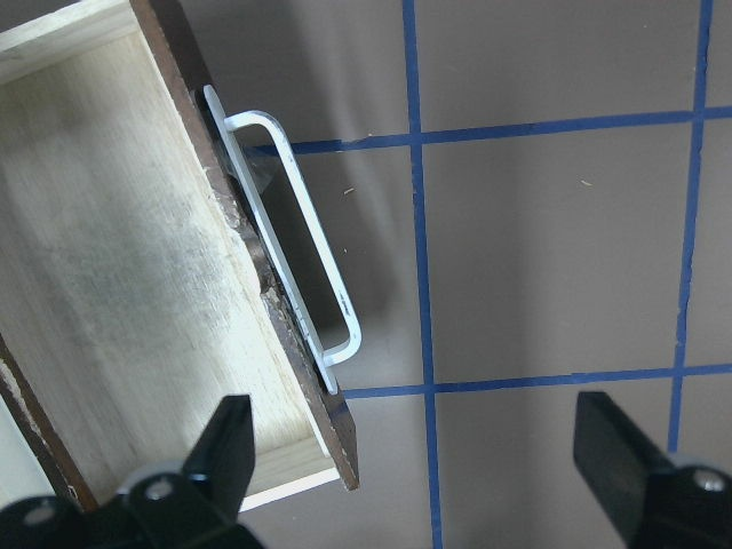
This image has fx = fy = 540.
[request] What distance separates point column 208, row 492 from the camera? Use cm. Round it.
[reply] About 11cm.
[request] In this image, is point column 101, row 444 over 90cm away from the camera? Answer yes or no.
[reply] No.
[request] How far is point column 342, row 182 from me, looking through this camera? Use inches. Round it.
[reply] About 18in.
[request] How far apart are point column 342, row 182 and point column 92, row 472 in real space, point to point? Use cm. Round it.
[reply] About 30cm.
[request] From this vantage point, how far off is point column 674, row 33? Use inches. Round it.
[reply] About 17in.
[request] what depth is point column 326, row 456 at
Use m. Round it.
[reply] About 0.36m.
